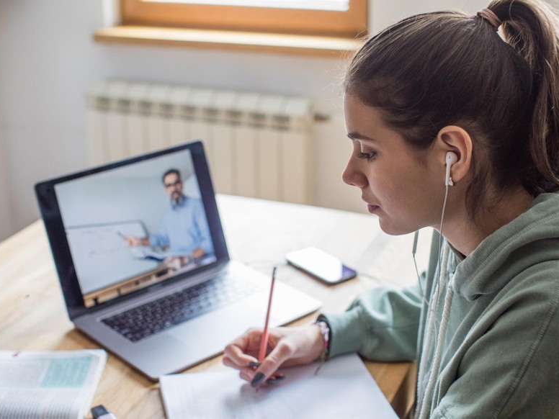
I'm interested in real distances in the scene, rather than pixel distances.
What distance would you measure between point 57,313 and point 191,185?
1.08ft

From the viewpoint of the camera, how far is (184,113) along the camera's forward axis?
2529mm

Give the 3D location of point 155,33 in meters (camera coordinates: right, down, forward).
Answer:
(-0.44, -0.63, 2.58)

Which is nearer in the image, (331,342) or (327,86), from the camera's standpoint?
(331,342)

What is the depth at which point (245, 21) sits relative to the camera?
2.55 metres

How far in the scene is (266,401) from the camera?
3.35 ft

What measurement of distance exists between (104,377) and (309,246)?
0.56 metres

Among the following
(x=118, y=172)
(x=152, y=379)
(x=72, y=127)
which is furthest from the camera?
(x=72, y=127)

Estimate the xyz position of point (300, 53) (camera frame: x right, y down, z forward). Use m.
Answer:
(0.07, -0.50, 2.33)

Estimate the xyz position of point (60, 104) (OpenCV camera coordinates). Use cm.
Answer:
(-86, -41, 285)

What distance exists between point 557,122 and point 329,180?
1619 millimetres

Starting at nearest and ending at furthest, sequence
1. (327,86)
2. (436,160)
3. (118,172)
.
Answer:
(436,160), (118,172), (327,86)

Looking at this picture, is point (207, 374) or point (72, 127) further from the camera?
point (72, 127)

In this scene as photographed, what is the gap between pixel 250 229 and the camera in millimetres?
1599

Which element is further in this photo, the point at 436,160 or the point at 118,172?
the point at 118,172

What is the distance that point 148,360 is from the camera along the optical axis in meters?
1.12

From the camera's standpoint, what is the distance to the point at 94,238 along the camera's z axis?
1.24m

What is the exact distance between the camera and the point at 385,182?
0.93 metres

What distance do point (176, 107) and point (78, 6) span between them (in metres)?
0.56

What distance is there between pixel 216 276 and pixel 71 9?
1699 mm

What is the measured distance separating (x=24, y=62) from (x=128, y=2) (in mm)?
500

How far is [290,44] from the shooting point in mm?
2346

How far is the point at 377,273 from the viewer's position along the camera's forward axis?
141 cm
